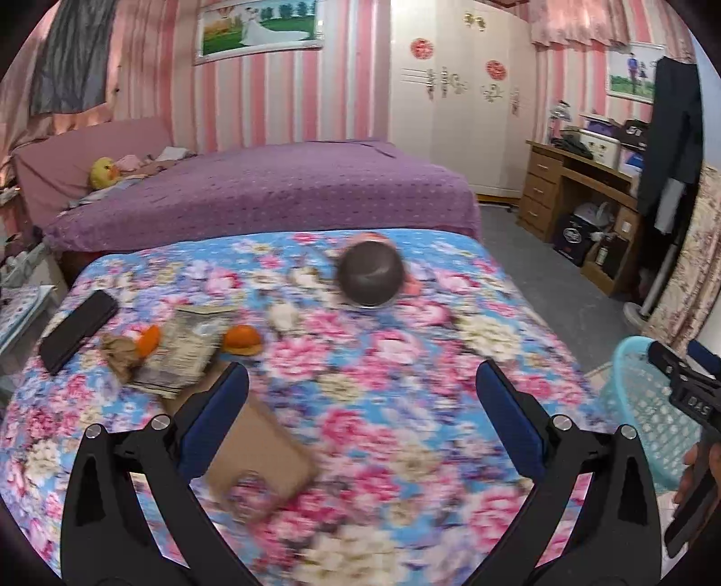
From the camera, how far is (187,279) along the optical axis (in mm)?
333

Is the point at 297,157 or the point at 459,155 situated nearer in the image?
the point at 297,157

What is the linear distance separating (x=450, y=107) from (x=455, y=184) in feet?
5.235

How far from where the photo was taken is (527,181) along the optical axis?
187.6cm

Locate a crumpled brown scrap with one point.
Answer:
[118, 354]

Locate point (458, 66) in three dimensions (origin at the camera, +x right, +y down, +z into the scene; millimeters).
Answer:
(861, -1935, 1756)

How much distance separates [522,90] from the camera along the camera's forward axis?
74.52 inches

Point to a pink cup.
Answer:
(412, 286)

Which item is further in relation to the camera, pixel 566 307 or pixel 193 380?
pixel 566 307

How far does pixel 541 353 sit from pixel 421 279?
17.4 cm

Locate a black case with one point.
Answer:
[79, 331]

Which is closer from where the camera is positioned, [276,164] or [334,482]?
[334,482]

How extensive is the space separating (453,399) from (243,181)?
3.258 feet

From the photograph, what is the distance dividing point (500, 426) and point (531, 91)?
3205 mm

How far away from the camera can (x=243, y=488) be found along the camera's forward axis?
0.458 feet

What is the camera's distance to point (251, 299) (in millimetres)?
309

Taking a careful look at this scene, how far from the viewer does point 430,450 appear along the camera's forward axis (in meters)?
0.172

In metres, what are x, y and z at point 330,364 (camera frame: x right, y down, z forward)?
(-0.026, 0.069, 0.241)

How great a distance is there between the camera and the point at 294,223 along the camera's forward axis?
943mm

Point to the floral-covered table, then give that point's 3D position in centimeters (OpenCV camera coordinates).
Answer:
[383, 406], at (1.9, 9.4, 20.6)

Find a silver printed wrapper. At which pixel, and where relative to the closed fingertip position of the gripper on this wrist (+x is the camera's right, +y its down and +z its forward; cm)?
(185, 352), offset (-16.5, 2.7, 9.0)

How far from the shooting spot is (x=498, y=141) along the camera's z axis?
2.176 m

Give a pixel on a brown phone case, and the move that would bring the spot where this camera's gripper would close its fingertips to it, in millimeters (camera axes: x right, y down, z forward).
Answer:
(262, 455), offset (-69, 85, 32)
